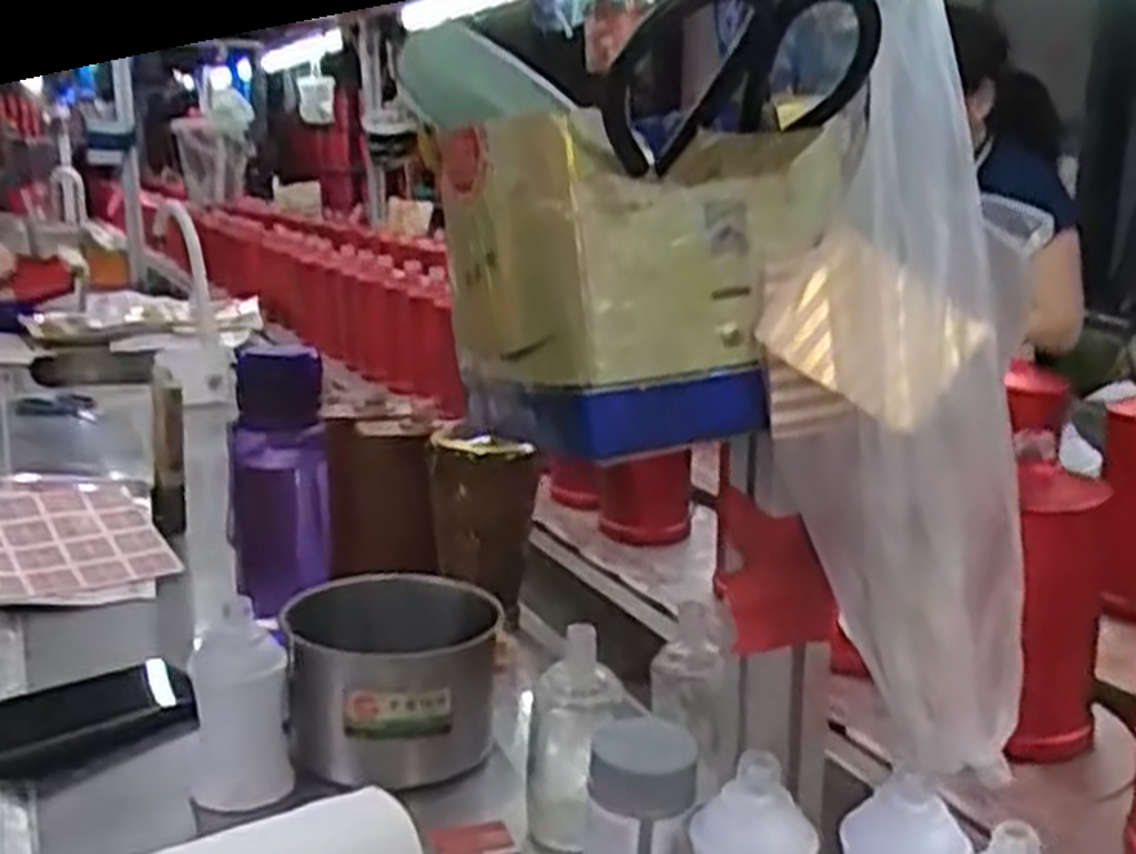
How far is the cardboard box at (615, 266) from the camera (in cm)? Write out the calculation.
Edges: (440, 191), (836, 191)
True span ≈ 17.4 cm
Span in pixels = 836 − 440 = 396 px
Focal length ≈ 1200 px
Distance from the camera = focal length × true span ÷ span in pixels = 1200 × 17.4 ÷ 396 = 52.7 cm
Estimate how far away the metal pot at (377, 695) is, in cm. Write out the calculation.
Edges: (279, 620), (504, 620)
True span ≈ 14.6 cm
Span in pixels = 504 − 279 = 225 px
Distance from the camera = focal length × true span ÷ span in pixels = 1200 × 14.6 ÷ 225 = 77.9 cm
